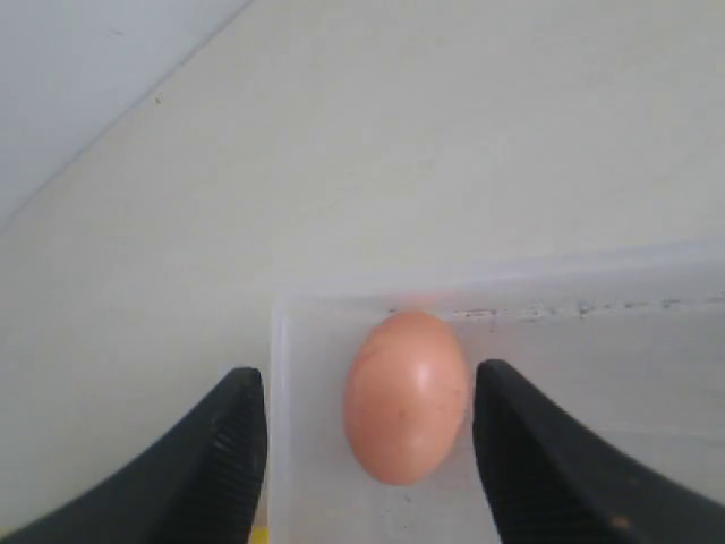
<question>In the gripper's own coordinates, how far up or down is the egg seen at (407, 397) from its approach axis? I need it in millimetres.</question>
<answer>30 mm down</answer>
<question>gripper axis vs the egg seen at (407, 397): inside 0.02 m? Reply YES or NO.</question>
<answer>NO</answer>
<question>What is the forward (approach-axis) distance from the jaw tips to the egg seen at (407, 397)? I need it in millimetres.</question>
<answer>45 mm</answer>
